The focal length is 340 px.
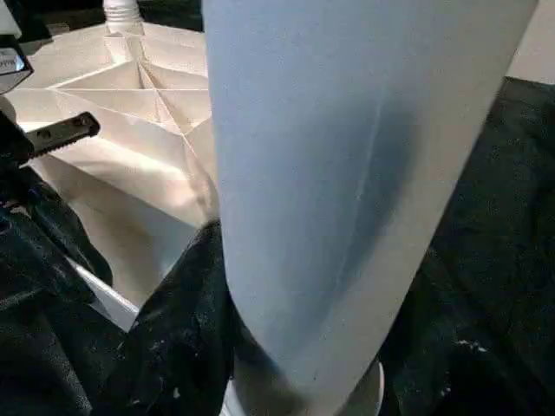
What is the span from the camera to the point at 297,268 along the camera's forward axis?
0.059 m

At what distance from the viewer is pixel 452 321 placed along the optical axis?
0.063 meters

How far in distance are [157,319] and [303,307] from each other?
0.027 meters

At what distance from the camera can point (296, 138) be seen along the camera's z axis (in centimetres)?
4.8

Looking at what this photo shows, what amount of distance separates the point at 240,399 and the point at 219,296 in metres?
0.036

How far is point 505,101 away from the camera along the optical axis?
1.419 ft

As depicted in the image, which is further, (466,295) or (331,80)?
(466,295)

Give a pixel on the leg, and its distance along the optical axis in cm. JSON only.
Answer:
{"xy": [347, 172], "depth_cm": 4.9}

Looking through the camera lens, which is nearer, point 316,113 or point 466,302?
point 316,113

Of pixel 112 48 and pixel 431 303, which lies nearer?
pixel 431 303

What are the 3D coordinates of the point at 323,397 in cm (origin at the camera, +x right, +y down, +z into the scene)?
(1.1, 4.4, 7.9)

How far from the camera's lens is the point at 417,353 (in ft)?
0.227

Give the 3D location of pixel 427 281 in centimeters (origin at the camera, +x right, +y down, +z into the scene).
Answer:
(3.2, 1.5, 7.2)

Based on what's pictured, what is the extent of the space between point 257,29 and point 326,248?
0.034m

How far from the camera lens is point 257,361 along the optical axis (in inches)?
3.03

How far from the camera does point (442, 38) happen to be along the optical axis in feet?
0.130

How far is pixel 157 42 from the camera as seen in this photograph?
1.511ft

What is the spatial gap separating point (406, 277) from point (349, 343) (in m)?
0.018
